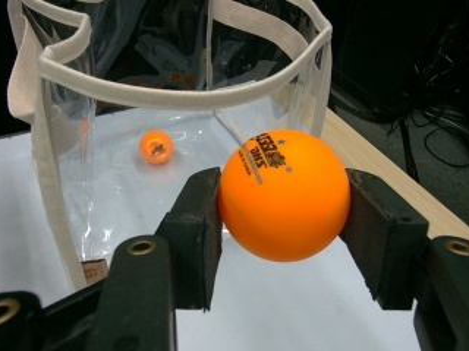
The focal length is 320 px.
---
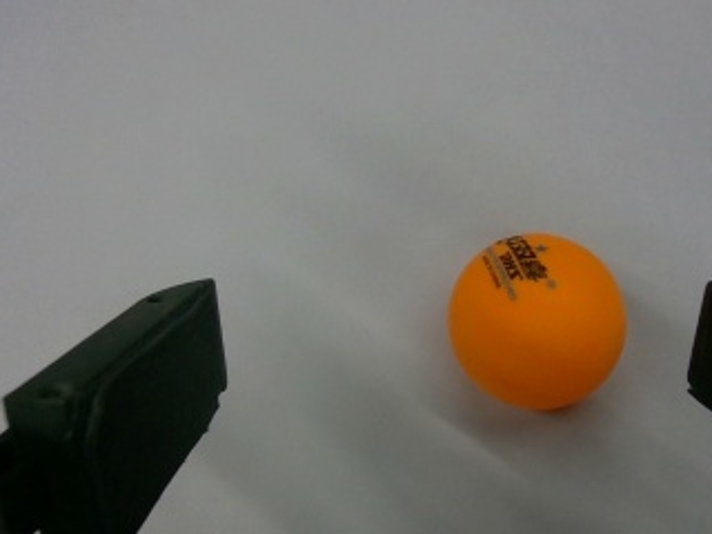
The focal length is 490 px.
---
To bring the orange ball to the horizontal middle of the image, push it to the left.
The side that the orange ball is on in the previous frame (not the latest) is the left.
